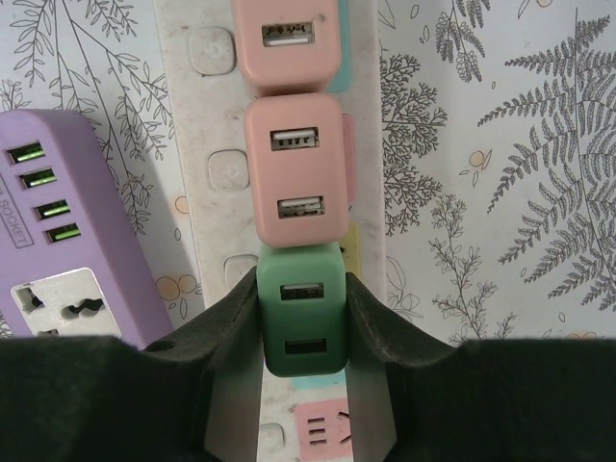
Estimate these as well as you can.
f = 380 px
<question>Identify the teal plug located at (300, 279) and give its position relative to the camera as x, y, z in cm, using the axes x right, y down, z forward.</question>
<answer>(-0.3, 1.4, 10.8)</answer>
